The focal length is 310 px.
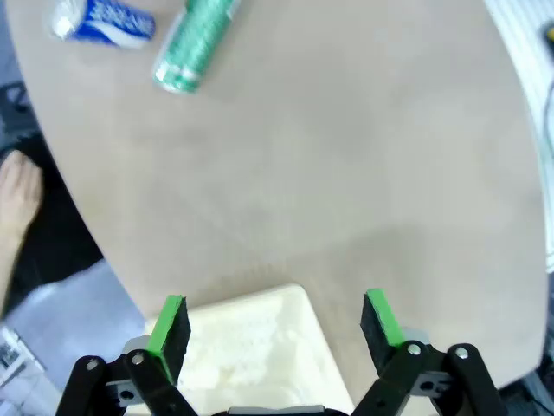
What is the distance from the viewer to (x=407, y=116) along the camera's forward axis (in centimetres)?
30.2

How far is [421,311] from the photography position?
374 millimetres

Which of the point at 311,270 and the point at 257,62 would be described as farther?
the point at 311,270

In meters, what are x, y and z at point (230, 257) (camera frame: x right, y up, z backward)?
(-0.057, -0.056, -0.383)

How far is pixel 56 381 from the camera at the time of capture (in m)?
2.038

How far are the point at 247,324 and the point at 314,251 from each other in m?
0.115

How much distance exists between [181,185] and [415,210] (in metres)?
0.274

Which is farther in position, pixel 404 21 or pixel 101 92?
pixel 101 92

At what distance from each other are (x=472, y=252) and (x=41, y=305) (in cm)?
242.4

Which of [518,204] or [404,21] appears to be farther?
[518,204]

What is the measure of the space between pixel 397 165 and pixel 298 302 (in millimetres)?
193

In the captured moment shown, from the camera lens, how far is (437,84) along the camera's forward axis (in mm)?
285

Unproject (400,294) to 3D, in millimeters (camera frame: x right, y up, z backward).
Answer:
(158, -103, -369)

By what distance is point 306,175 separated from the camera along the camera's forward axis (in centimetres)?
33.7

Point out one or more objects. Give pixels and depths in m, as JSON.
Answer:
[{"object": "green can", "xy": [195, 43], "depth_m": 0.266}, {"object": "blue can", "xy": [104, 21], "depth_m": 0.217}]

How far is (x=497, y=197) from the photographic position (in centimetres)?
31.2

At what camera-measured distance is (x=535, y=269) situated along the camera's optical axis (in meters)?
0.332

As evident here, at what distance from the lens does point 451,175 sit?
31.4 cm
